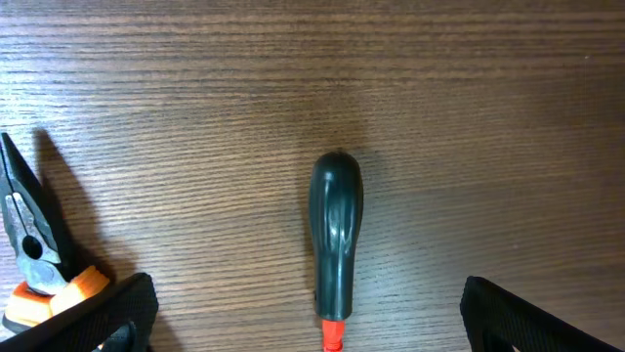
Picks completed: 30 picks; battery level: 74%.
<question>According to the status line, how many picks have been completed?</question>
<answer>30 picks</answer>
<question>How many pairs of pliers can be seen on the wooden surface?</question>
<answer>One pair</answer>
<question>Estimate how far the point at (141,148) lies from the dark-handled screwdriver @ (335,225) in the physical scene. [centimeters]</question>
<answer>~8.8 centimetres</answer>
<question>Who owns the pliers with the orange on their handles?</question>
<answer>I can't tell from the photo who owns the pliers.</answer>
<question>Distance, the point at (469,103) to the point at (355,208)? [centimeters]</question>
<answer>~7.1 centimetres</answer>
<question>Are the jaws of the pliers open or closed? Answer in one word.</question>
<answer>Closed</answer>
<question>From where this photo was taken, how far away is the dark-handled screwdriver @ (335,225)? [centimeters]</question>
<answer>~13.0 centimetres</answer>
